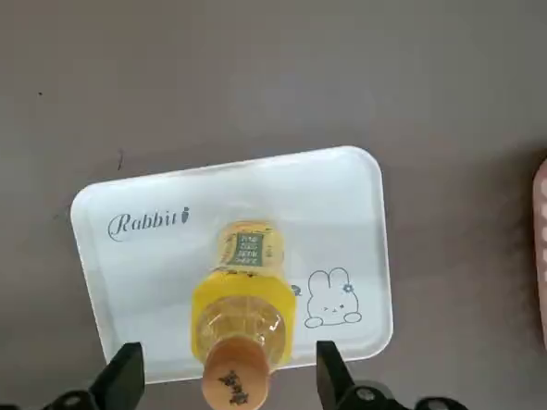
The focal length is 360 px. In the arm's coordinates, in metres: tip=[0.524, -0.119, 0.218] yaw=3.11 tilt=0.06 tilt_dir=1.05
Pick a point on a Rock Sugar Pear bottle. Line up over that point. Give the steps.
Rock Sugar Pear bottle: at (239, 316)
Going straight down, the gripper lands at: (233, 345)
Gap right in the image ≈ 0.002 m
Gap up in the image ≈ 0.004 m
Image right, in the arm's axes = (cos(yaw), sin(yaw)) = (cos(3.11), sin(3.11)) = (-1.000, 0.032)
Image up, in the arm's axes = (-sin(yaw), cos(yaw)) = (-0.032, -1.000)
Move = gap right × image right + gap up × image up = 0.002 × (-1.000, 0.032) + 0.004 × (-0.032, -1.000) = (-0.002, -0.004) m
Target = tip + move = (0.524, -0.119) + (-0.002, -0.004) = (0.522, -0.123) m
Length of the move = √((-0.002)² + (-0.004)²) = 0.004 m
Lined up already (within 0.02 m)? 0.004 < 0.02, so yes
